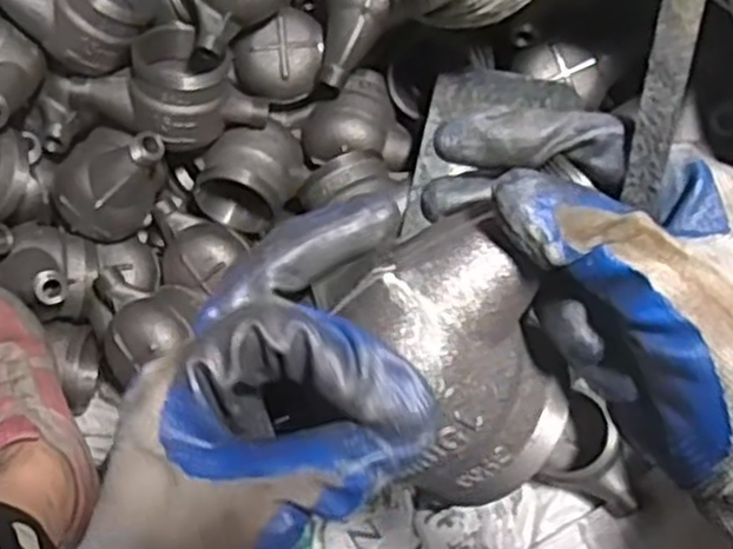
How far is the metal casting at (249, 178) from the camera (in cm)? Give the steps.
Endpoints: (284, 127), (214, 221)
Real span ~ 10.2 cm
Apparent span = sqrt((284 - 214)**2 + (221 - 127)**2) = 117 px
Focal length ~ 870 px
Distance = focal length * real span / apparent span = 870 * 10.2 / 117 = 75.8 cm
